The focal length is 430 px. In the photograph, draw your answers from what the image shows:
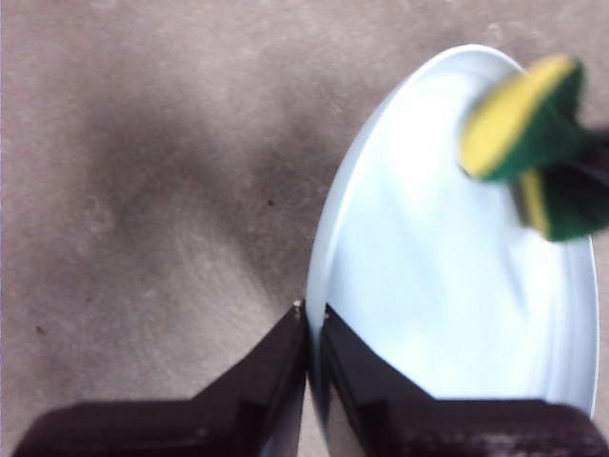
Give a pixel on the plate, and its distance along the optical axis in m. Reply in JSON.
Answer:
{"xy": [427, 286], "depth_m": 0.171}

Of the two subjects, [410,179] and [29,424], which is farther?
[29,424]

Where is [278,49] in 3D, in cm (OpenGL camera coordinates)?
(-2.3, 12.6, -30.4)

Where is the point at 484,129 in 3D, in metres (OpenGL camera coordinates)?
(0.074, 0.042, -0.185)

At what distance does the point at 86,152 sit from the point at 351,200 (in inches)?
7.69

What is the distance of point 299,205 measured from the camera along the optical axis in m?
0.28

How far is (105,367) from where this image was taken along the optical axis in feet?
0.80

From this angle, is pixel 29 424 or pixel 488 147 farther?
pixel 29 424

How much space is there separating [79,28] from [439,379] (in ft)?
0.98

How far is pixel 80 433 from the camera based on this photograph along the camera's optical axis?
0.172 ft

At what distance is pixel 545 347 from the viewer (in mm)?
217

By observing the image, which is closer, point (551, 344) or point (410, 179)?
point (410, 179)

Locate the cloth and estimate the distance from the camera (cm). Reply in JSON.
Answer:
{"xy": [534, 143], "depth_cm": 19.0}

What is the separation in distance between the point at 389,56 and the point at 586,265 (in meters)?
0.20

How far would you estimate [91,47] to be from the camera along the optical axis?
0.917 ft

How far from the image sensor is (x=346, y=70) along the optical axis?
311mm

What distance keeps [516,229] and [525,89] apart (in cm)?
6.5

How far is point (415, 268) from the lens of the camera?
16.7 cm

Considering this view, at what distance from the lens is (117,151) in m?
0.27
